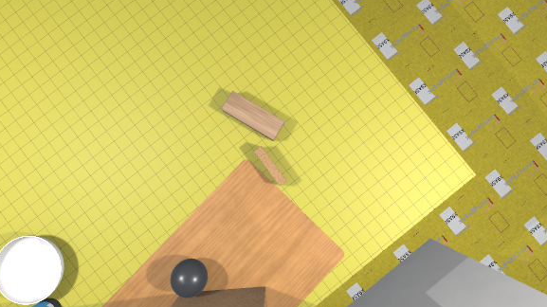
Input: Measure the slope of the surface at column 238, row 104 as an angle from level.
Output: 0 degrees.
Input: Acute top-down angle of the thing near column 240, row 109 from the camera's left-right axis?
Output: 31 degrees.
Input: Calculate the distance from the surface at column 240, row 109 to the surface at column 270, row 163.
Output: 11.2 centimetres.
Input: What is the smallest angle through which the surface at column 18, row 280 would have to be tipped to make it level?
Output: 38 degrees.
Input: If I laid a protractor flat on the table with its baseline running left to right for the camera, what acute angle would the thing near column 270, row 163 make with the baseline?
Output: 54 degrees.
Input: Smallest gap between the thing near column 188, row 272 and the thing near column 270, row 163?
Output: 19.2 centimetres.
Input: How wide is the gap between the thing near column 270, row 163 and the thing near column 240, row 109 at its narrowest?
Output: 2.0 centimetres.
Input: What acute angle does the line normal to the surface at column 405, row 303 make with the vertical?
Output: 90 degrees.
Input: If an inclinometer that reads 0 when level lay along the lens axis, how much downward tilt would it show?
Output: 88 degrees.
